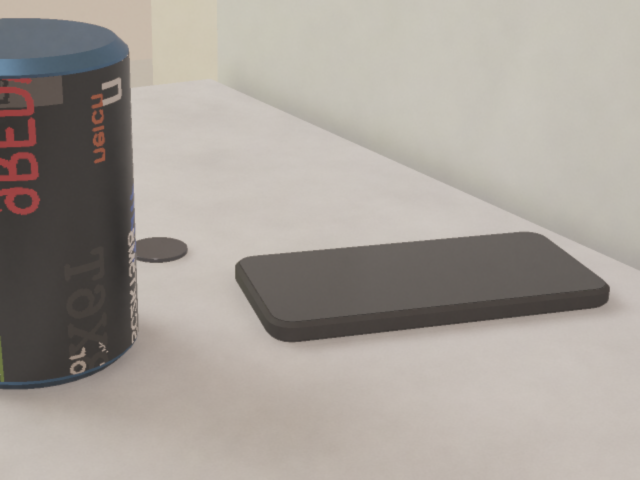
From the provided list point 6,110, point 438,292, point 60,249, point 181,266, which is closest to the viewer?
point 6,110

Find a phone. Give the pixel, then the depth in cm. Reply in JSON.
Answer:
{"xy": [414, 285], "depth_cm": 43.9}

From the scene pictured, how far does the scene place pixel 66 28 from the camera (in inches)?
14.80

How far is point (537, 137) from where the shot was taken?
1.761ft

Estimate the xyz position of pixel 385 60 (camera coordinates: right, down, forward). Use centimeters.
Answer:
(3.7, -10.0, 62.8)

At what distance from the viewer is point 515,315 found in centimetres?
43.2

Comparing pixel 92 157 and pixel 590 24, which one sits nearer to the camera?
pixel 92 157

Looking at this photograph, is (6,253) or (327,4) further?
(327,4)

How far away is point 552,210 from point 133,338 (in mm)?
232

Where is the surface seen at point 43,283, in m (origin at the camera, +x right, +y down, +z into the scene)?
(-0.087, 0.014, 0.355)

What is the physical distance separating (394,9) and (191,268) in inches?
8.65

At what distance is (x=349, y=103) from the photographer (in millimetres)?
666

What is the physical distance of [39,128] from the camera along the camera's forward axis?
0.337m

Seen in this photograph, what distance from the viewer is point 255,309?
426 millimetres

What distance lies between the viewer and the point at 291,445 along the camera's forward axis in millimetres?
344

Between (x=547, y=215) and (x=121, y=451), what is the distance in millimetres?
274

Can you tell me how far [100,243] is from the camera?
1.192ft

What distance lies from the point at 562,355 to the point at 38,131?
19.9 cm
